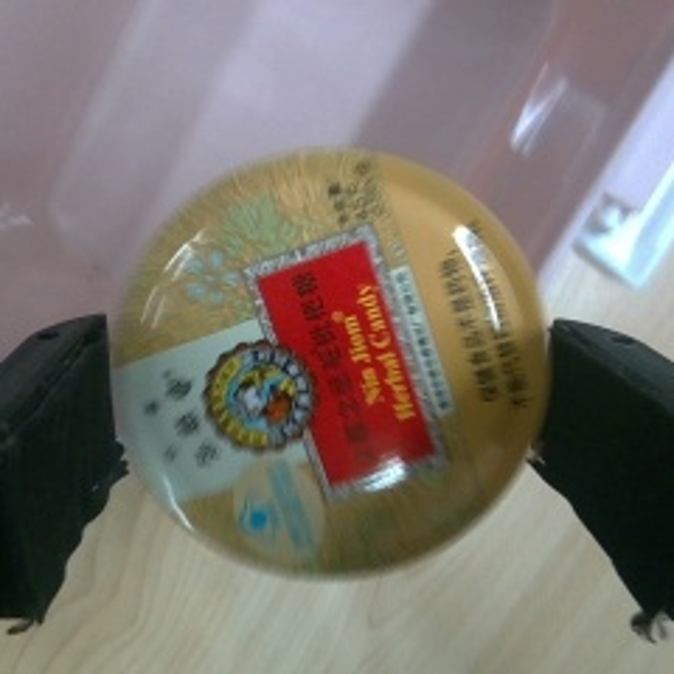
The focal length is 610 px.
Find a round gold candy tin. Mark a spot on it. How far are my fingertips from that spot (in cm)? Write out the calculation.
Where the fingertips would meet: pixel (321, 378), depth ≈ 11.4 cm
Round gold candy tin: pixel (329, 346), depth ≈ 9.2 cm
Forward = object depth - fingertip depth = 9.2 - 11.4 = -2.2 cm
Right of the fingertips ≈ -0.1 cm
Down from the fingertips ≈ -0.6 cm
Distance = √(forward² + right² + down²) = √((-2.2)² + (-0.1)² + (-0.6)²) = 2.3 cm
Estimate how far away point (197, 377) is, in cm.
9.3
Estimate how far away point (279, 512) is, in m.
0.095
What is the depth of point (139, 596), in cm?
27.6
